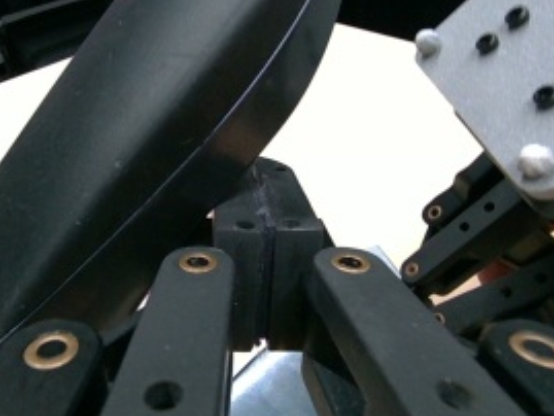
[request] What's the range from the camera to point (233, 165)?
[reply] 9.1 cm from the camera.
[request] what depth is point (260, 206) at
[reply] I'd estimate 9.1 cm.
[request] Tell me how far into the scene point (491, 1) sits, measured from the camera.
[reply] The depth is 10.7 cm.
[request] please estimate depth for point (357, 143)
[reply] About 34.8 cm.
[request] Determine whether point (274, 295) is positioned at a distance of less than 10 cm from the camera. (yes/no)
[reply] Yes
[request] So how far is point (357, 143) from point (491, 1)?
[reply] It comes to 24.1 cm.
